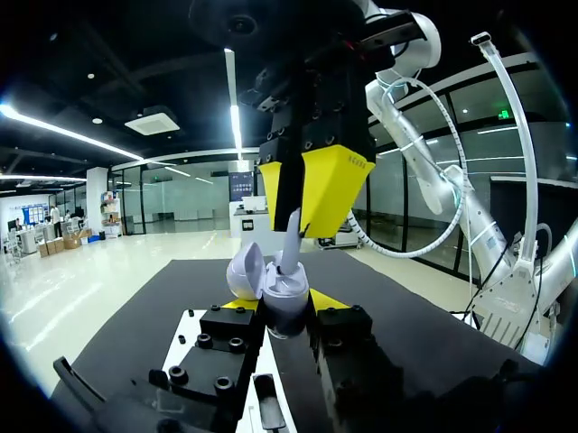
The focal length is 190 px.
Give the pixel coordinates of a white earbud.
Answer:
[289,248]

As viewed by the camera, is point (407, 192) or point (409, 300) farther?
point (407, 192)

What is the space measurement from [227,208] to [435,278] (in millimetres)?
4790

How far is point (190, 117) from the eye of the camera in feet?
9.664

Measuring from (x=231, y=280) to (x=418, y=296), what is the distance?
1.391ft

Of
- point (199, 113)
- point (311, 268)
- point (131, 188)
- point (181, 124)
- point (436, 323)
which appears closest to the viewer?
point (436, 323)

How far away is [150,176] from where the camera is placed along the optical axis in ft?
14.251

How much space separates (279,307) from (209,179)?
5303 mm

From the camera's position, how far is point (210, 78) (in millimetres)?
1971

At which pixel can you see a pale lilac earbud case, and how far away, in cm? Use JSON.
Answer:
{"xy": [287, 302], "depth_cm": 9.0}

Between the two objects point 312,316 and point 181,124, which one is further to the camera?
point 181,124

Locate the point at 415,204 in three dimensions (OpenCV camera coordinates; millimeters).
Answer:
(1872, -234, 2431)

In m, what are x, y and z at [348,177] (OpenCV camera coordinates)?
(0.022, -0.017, 0.070)

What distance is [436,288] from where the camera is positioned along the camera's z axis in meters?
1.455

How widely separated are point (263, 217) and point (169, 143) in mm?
3549

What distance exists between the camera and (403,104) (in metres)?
2.132

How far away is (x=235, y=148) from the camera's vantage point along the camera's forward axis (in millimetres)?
4835

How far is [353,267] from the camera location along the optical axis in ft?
1.832

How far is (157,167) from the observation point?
4.372 metres
